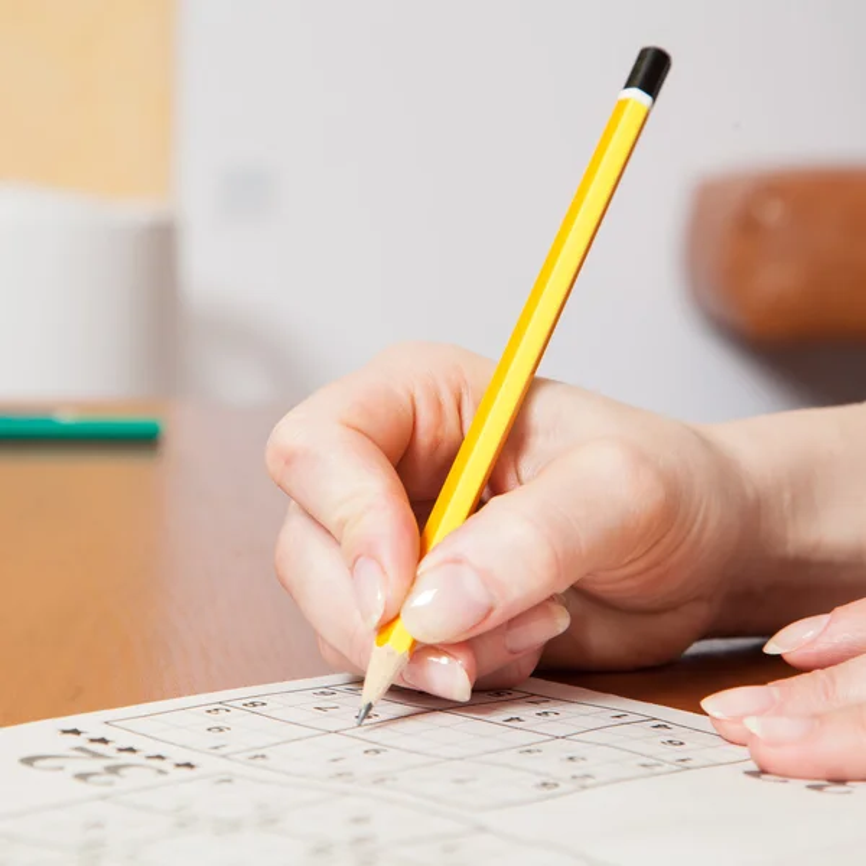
I'm curious how wide the pencil @ (x=524, y=347) is. Measure in mm. Leave out the unit. 7
Depth of the pencil @ (x=524, y=347) from the viewer? Measure in mm. Leave out the unit. 455
